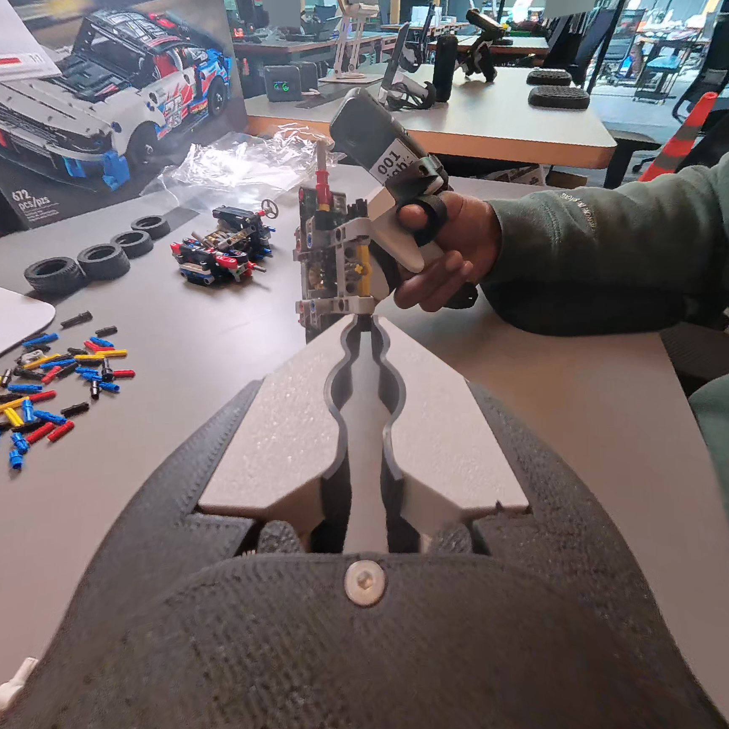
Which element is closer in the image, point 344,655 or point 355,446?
point 344,655

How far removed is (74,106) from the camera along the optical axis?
423 millimetres

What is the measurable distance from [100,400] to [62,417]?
0.024 meters

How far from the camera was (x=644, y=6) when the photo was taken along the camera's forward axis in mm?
4175

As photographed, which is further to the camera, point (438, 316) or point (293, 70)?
point (293, 70)

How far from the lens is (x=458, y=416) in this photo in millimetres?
85

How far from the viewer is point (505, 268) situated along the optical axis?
0.961ft

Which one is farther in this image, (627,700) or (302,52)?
(302,52)

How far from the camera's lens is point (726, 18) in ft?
6.774

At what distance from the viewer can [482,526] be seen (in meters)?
0.063

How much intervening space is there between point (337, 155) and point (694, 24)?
21.623 feet

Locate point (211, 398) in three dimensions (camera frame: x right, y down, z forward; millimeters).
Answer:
(-116, 25, 260)

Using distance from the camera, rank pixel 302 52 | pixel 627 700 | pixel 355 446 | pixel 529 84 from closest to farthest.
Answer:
pixel 627 700 < pixel 355 446 < pixel 529 84 < pixel 302 52

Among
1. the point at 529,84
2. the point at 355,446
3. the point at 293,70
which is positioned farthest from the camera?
the point at 529,84

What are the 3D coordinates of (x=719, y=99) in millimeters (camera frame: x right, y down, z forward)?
(2526, -1891, 2307)

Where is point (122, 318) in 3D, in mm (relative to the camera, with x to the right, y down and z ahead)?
(-230, -45, 325)

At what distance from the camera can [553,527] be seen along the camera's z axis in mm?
62

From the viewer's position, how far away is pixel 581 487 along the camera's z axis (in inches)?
2.74

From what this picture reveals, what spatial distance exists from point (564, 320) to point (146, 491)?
33.1 centimetres

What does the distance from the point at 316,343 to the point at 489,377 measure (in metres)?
0.201

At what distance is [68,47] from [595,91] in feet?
19.909

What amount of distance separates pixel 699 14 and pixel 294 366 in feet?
23.521

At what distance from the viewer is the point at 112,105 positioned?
45.0 centimetres
